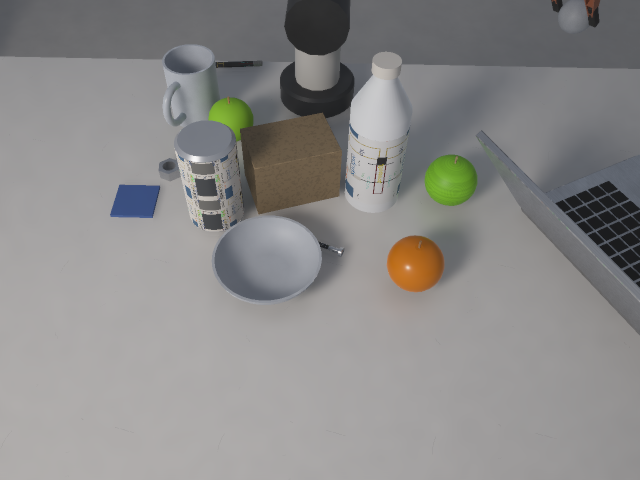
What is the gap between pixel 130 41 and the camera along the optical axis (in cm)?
208.2

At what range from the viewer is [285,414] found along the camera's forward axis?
0.584m

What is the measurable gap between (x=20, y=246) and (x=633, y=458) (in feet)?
2.244

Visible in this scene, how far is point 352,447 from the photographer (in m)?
0.565

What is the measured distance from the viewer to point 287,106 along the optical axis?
861mm

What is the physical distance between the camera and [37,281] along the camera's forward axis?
0.676 metres

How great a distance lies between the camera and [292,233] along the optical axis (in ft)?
2.308

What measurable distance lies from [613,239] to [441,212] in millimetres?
201

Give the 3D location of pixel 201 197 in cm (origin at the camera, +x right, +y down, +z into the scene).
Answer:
(-13.2, -4.7, 67.4)

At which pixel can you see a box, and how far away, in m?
[291, 162], 0.692 m

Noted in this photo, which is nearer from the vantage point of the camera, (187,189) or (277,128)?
(187,189)

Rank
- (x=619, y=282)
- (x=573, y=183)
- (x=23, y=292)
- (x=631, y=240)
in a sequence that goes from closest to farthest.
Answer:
(x=619, y=282)
(x=23, y=292)
(x=631, y=240)
(x=573, y=183)

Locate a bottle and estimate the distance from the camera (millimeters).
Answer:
[378, 137], 654 millimeters

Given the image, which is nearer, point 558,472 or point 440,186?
point 558,472

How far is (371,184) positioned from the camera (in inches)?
27.95

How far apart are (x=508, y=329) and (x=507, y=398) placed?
8.0cm

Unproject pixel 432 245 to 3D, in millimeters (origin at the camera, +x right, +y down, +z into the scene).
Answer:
(120, 6, 648)

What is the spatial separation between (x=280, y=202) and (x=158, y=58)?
1485 mm

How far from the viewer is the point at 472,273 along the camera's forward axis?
27.29 inches
